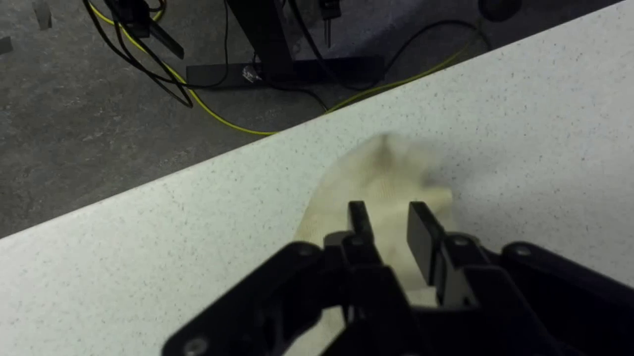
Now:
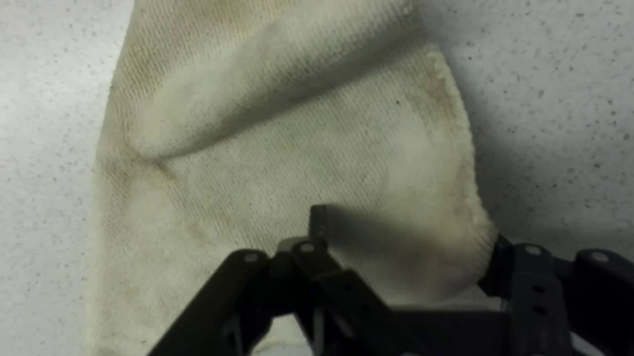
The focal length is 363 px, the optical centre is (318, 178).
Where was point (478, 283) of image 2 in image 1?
on the gripper
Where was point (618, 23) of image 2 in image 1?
[539, 208]
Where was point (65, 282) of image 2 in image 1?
out of view
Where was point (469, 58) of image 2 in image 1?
[477, 227]
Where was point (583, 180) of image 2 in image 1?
hidden
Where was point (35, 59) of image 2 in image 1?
[229, 242]
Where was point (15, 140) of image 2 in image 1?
[207, 293]
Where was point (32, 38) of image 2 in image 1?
[229, 231]
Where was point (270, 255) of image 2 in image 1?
on the gripper
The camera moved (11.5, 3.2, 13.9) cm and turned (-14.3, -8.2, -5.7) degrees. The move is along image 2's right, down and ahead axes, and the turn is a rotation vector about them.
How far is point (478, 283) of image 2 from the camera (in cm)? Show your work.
Same point in image 1: it moves with the camera, so can't triangulate
Depth by eye ≈ 13.7 cm
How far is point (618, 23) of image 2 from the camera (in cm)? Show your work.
Same point in image 1: (539, 208)
Lens distortion: small
Corrected for the turn = (539, 208) rotated by (14.3, 8.2, 5.7) degrees = (618, 142)
Parallax in y = 142 - 23 = 119 px
Pixels from centre = 142 - 178 = -36 px
Depth = (focal length * move down - pixels from centre * move ahead) / parallax = (363 * 3.2 - (-36) * 13.9) / 119 = (1161.6 - (-500.4)) / 119 = 1662 / 119 = 14.0 cm
